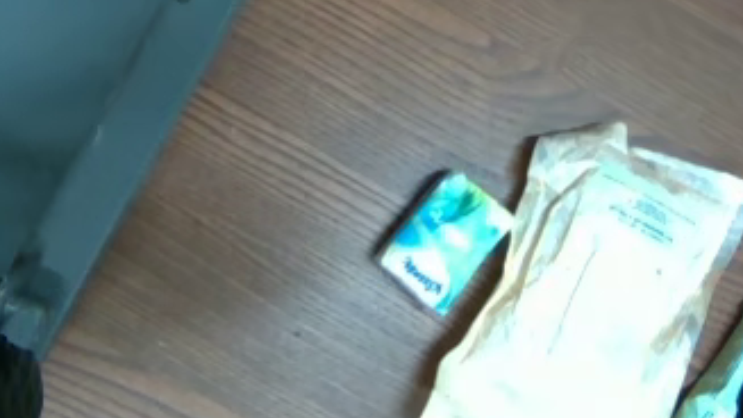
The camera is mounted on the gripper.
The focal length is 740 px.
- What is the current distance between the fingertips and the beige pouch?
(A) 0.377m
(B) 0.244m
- A
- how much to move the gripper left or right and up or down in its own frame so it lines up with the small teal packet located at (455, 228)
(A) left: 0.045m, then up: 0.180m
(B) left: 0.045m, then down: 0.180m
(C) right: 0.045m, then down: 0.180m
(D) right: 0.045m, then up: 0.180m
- C
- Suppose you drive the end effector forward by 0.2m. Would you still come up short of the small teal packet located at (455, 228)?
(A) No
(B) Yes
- B
